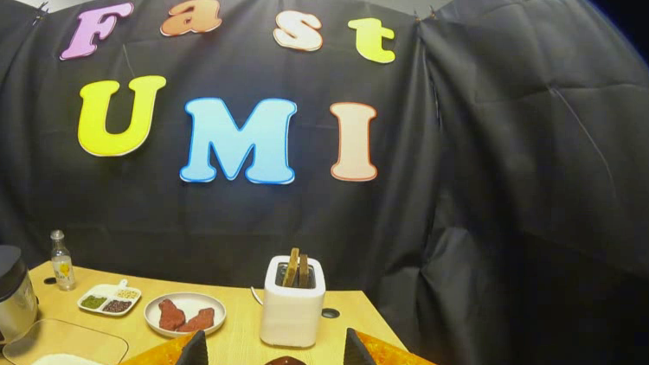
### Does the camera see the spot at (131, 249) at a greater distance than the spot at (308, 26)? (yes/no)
no

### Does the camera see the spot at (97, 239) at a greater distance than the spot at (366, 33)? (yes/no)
no

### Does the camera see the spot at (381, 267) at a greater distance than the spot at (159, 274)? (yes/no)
yes

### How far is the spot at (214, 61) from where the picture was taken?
The spot at (214, 61) sits about 0.819 meters away.

